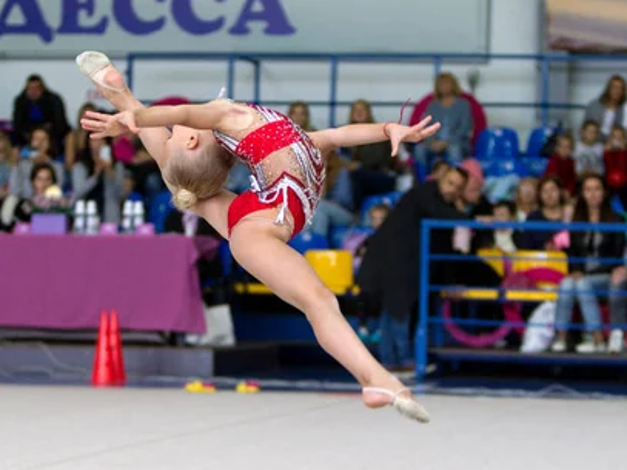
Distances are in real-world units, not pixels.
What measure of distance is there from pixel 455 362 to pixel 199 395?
3076 millimetres

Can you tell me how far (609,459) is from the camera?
6230 mm

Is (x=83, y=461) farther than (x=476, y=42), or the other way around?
(x=476, y=42)

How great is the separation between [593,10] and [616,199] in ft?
8.38

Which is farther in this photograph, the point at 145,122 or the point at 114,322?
the point at 114,322

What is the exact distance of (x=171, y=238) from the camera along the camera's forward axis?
1051 centimetres

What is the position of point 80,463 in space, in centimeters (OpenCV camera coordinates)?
(-92, 90, 586)

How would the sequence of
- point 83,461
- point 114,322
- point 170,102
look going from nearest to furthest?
point 83,461 < point 114,322 < point 170,102

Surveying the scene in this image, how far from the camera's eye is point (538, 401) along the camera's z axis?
29.9ft

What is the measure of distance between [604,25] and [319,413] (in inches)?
285

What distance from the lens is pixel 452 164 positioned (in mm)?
12949

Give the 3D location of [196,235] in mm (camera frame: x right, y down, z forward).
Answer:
(-869, 0, 11012)

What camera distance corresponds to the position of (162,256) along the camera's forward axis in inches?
415

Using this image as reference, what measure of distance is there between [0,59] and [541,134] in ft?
18.8

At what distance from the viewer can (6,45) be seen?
15.3 m

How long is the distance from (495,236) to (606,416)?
3288 millimetres

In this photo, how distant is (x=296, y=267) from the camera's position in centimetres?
462

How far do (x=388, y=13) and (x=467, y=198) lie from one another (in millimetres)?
3661

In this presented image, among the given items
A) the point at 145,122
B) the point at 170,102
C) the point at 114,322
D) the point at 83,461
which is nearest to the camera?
the point at 145,122

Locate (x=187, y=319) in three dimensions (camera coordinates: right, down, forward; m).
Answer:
(-0.90, 0.60, 10.55)

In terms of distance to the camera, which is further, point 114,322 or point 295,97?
point 295,97

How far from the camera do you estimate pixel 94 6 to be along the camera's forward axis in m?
15.1

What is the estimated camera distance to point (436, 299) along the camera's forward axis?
11213 millimetres
